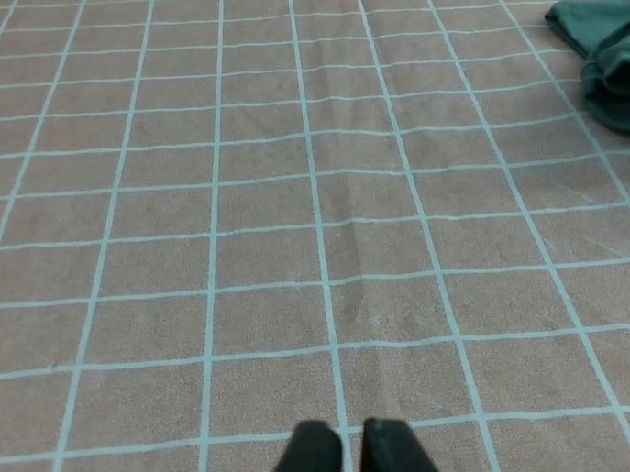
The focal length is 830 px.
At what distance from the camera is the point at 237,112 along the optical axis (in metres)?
0.465

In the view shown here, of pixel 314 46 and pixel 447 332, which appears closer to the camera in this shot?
pixel 447 332

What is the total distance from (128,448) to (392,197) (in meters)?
0.177

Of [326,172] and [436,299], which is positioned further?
[326,172]

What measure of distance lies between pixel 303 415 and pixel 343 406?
0.58 inches

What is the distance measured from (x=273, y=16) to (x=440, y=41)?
4.65 inches

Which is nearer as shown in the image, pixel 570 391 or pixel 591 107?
pixel 570 391

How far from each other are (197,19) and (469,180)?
10.06 inches

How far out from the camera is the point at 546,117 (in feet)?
1.467

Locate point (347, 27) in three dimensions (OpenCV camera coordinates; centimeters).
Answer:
(2.1, -13.6, 55.0)

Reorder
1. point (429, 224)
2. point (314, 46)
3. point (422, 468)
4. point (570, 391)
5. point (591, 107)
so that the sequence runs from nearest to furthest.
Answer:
point (422, 468), point (570, 391), point (429, 224), point (591, 107), point (314, 46)

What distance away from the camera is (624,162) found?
1.336 feet

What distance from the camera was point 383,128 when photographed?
0.446 metres

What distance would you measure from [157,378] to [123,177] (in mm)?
142

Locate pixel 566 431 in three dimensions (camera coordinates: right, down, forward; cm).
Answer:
(8.6, 6.7, 27.9)

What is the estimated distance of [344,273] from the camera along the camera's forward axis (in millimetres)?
351

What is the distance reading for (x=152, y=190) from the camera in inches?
15.99

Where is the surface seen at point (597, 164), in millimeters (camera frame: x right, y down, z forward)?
(139, -35, 407)

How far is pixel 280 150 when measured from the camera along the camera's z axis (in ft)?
1.416

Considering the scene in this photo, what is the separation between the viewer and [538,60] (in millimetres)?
500

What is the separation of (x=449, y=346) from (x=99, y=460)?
0.437ft

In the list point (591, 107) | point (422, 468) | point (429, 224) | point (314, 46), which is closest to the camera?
point (422, 468)

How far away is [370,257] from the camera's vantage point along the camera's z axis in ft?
1.174
